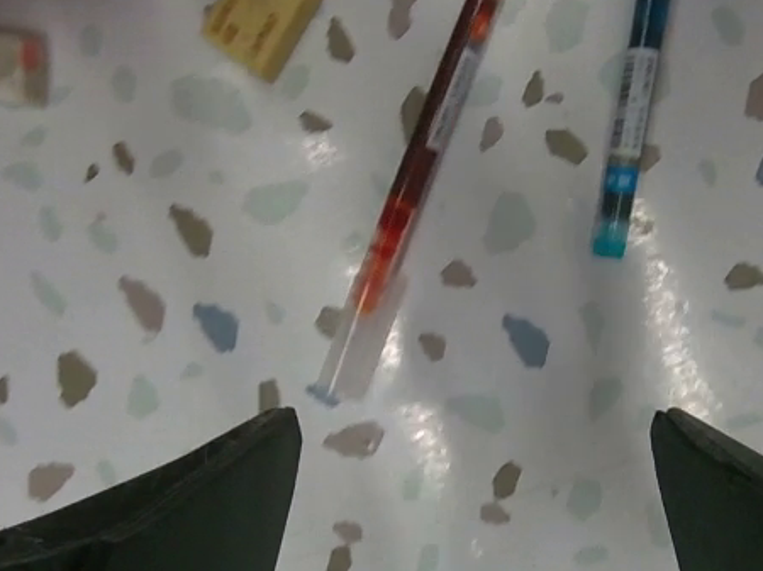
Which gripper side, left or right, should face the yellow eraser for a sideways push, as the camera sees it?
left
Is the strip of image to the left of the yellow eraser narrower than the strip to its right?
yes
